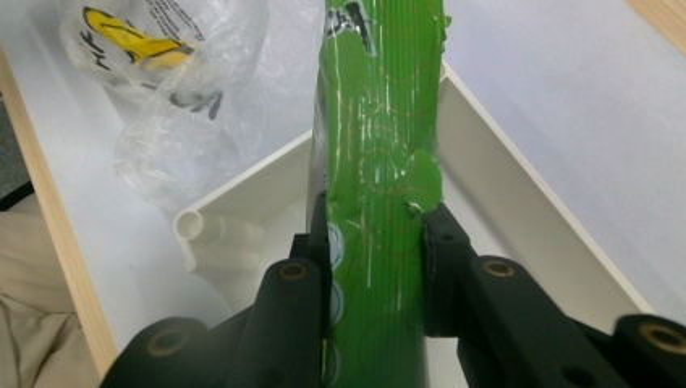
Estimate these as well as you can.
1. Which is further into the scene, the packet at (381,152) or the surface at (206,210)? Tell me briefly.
The surface at (206,210) is the more distant one.
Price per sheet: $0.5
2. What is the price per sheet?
$0.5 per sheet
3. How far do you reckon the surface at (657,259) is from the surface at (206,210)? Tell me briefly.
308mm or so.
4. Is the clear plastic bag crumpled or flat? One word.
Crumpled
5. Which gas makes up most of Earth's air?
Nitrogen
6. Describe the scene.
A black gripper holds a shiny green packet above a white tray. The tray sits on a pale table with a light wooden edge, and a crumpled clear plastic bag with yellow and black printing lies nearby.
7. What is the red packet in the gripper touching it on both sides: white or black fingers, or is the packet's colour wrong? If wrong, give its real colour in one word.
Green
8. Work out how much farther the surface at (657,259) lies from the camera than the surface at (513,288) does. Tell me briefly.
179mm behind.
